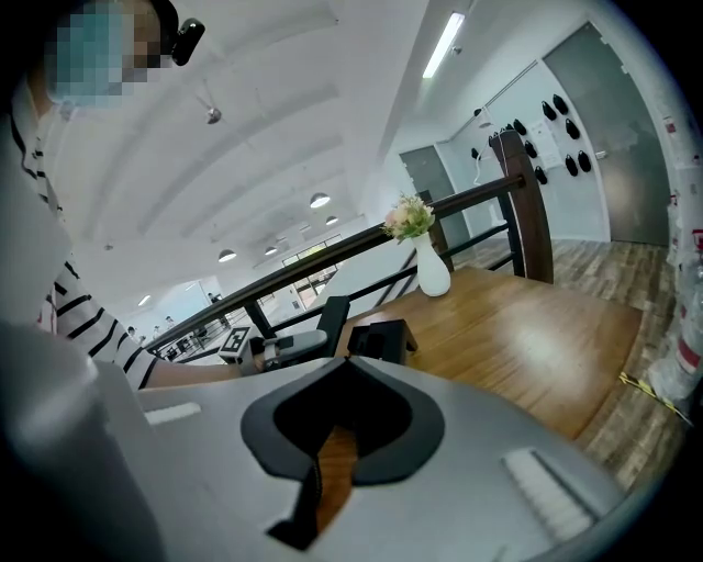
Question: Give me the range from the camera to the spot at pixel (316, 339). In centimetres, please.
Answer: ~24.2 centimetres.

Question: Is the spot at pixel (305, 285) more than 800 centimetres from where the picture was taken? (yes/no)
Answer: No.

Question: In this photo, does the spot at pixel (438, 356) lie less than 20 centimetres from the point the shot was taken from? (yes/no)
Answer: No.

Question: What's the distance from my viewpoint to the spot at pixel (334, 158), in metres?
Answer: ~3.987 metres.

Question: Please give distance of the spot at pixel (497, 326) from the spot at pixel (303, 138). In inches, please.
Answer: ~170.2 inches.

